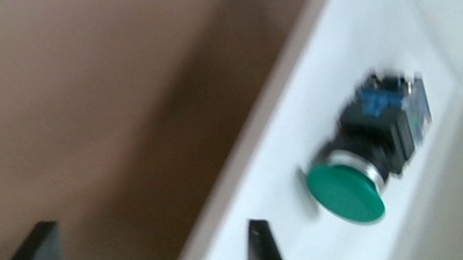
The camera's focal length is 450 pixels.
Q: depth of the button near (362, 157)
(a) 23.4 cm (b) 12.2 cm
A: (a) 23.4 cm
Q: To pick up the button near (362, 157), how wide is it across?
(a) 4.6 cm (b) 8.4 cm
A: (a) 4.6 cm
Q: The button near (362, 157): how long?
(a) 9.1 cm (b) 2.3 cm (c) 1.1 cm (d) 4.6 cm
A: (a) 9.1 cm
